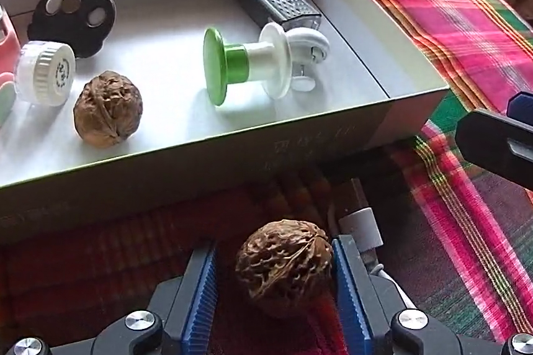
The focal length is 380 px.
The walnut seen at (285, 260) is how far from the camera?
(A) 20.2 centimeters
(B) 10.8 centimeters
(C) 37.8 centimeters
(B)
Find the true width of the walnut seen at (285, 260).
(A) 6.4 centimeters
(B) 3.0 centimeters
(B)
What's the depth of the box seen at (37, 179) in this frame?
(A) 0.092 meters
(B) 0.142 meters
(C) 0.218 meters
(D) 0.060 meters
(A)
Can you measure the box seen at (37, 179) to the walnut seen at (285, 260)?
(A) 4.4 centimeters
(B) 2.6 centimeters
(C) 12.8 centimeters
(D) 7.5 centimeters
(D)
